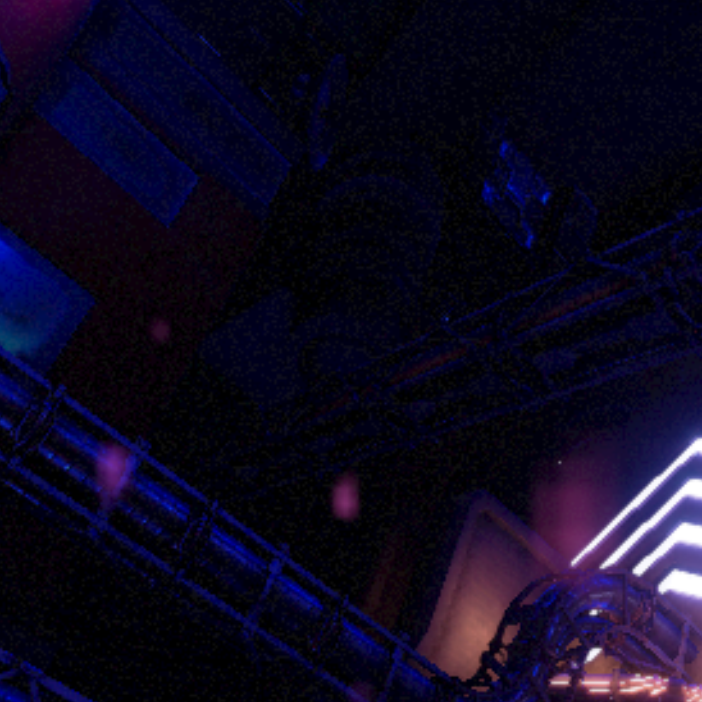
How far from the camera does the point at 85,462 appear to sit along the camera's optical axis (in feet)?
64.1

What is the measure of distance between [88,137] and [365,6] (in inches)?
1389

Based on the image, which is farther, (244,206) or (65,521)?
(244,206)

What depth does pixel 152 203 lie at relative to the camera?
3590 centimetres

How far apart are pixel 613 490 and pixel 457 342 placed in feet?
70.6

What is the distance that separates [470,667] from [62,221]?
2543 cm

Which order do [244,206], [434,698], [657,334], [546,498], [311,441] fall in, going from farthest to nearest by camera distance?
[546,498] → [244,206] → [311,441] → [434,698] → [657,334]

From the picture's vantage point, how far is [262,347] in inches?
1927

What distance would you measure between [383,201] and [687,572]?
1001 inches

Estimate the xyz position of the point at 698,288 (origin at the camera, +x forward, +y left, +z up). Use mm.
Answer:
(20057, -7618, 1187)

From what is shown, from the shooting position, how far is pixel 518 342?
2282cm

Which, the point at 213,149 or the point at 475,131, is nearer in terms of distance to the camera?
the point at 213,149

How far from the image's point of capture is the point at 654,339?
21931 mm

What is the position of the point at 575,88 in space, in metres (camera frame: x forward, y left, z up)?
(70.49, -16.65, 19.44)

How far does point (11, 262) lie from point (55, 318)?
259 cm

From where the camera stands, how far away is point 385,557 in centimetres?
3992

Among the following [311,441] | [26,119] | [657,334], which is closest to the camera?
[657,334]

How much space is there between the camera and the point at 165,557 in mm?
21060

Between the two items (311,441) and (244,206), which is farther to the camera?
(244,206)

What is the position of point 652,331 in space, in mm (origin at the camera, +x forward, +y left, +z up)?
(21200, -7084, 252)

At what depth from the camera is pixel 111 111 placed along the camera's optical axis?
36048mm

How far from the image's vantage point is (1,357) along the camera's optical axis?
61.7 ft

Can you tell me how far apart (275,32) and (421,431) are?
41395 mm
